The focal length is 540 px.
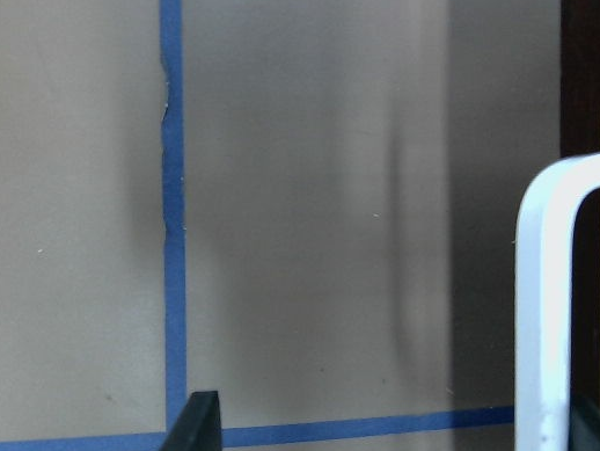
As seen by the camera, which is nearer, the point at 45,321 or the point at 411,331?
the point at 45,321

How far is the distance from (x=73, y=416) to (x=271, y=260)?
121mm

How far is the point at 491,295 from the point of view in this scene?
29.4 centimetres

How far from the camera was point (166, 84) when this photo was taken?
0.265 metres

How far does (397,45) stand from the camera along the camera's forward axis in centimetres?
27.9

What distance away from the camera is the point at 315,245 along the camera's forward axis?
277mm

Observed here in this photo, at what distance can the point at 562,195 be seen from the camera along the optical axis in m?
0.134

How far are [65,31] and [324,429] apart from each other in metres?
0.235

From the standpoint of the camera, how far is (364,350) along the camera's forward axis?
28.3 centimetres

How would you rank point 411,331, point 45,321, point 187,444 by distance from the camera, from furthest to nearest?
1. point 411,331
2. point 45,321
3. point 187,444

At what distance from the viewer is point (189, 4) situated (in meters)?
0.265

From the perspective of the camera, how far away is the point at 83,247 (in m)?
0.263

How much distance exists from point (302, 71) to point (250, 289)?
4.48 inches

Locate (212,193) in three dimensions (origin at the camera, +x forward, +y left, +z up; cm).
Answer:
(27.0, 4.3, 1.6)

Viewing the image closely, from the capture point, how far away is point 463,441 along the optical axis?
0.294m

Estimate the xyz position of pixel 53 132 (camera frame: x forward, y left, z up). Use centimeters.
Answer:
(25.9, 11.5, 4.4)

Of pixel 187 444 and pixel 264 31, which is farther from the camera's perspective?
pixel 264 31

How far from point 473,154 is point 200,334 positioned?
17.2 cm

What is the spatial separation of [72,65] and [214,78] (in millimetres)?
66

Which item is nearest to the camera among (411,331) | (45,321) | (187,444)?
(187,444)

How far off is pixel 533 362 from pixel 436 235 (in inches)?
6.19

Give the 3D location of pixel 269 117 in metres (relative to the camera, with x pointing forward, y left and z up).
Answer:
(0.272, 0.015, 0.054)
